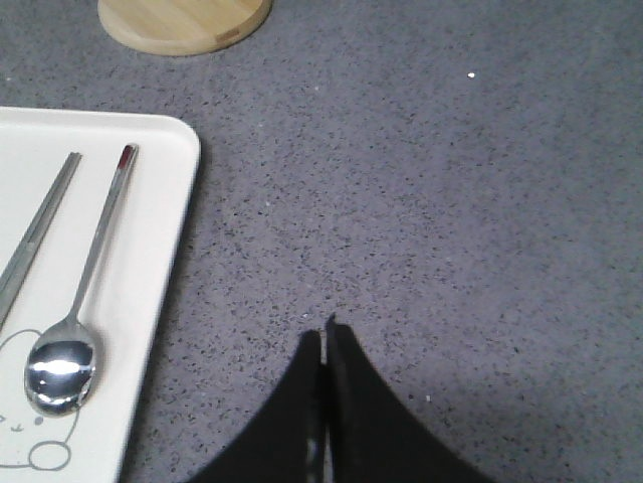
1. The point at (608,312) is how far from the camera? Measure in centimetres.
29.3
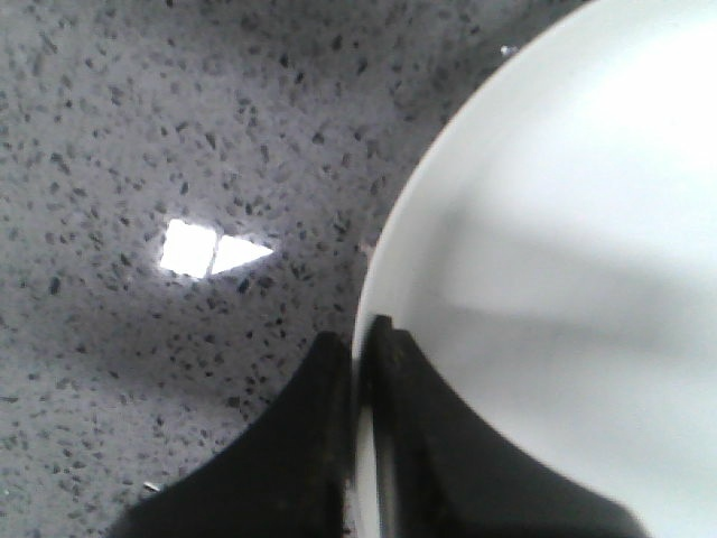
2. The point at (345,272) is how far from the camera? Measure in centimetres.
12.8
